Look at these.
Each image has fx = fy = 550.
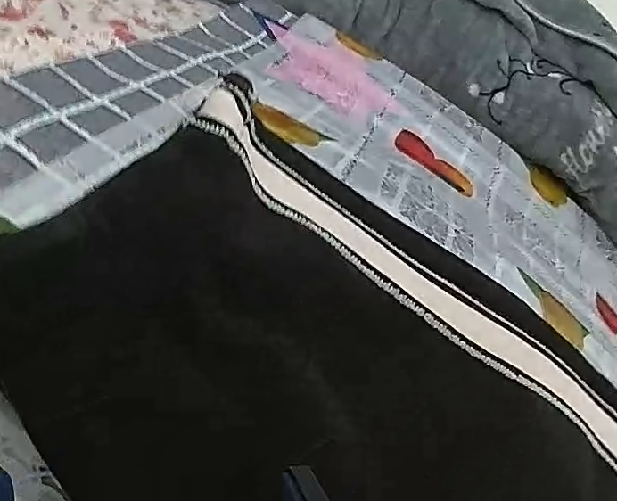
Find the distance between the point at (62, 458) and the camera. 132 millimeters
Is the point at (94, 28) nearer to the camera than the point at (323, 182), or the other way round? the point at (323, 182)
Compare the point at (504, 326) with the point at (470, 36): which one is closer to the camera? the point at (504, 326)
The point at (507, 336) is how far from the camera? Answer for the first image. 284 millimeters
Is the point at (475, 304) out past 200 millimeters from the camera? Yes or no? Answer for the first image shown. yes
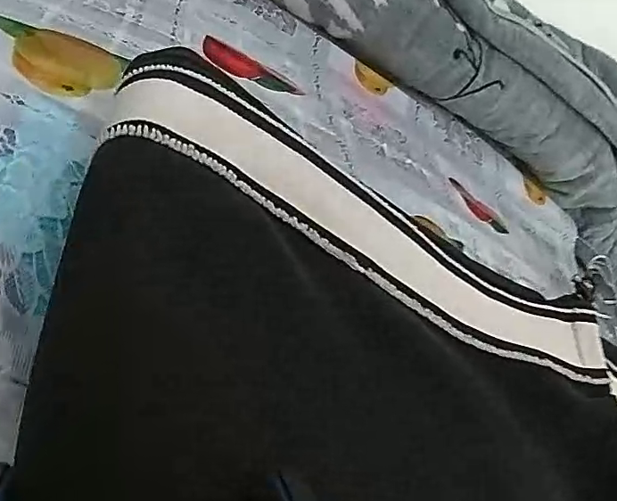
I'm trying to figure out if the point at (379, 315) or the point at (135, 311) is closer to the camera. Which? the point at (135, 311)
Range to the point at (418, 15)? 468 millimeters
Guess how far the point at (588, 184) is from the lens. 602 millimeters
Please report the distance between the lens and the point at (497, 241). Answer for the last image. 461 millimeters
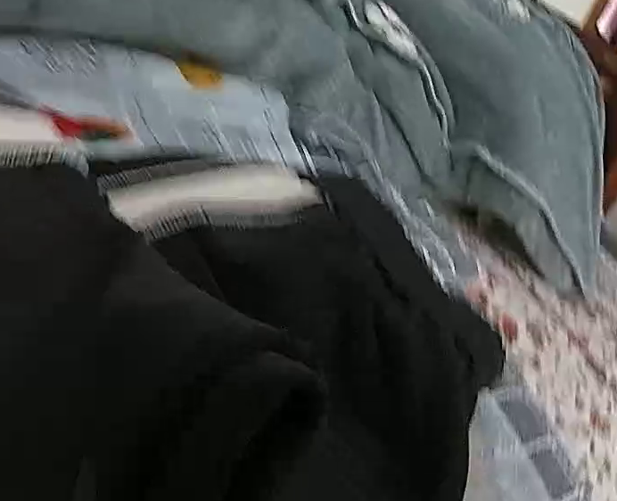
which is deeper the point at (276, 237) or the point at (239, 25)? the point at (239, 25)
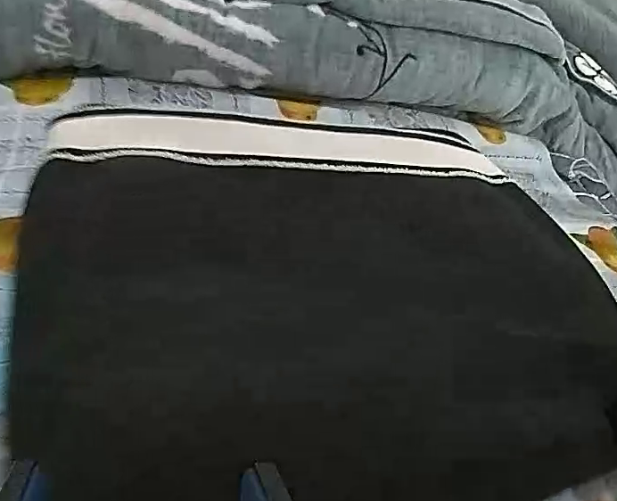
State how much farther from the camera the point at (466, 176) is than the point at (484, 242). 59 millimeters
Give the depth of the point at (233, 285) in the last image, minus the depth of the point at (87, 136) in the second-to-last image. -129 millimeters
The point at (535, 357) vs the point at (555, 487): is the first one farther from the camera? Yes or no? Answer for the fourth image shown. yes
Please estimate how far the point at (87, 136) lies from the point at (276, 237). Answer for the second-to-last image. 181 millimeters
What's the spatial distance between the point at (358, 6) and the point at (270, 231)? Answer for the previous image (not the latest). 430 millimeters
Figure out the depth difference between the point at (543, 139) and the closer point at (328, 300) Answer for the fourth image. 429 millimeters
